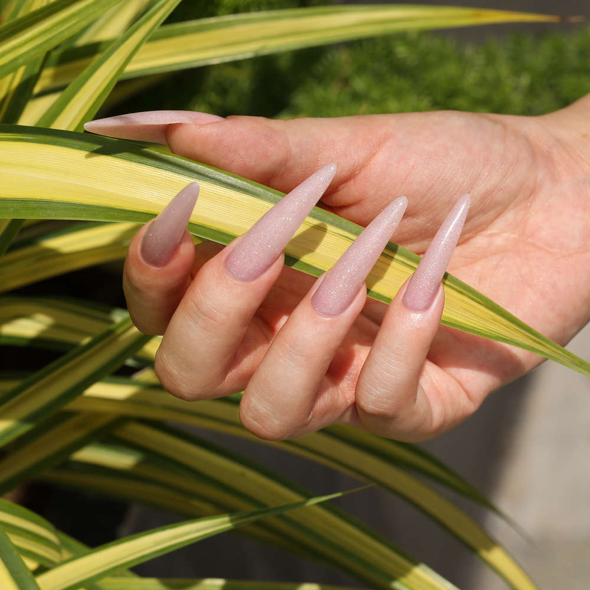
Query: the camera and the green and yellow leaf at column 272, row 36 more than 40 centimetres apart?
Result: no
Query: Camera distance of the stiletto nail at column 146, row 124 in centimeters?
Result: 22.0
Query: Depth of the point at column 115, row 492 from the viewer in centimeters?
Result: 32.0
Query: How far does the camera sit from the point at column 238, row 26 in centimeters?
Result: 29.3
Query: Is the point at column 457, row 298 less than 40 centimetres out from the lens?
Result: yes
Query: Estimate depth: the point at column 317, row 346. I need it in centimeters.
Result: 21.8
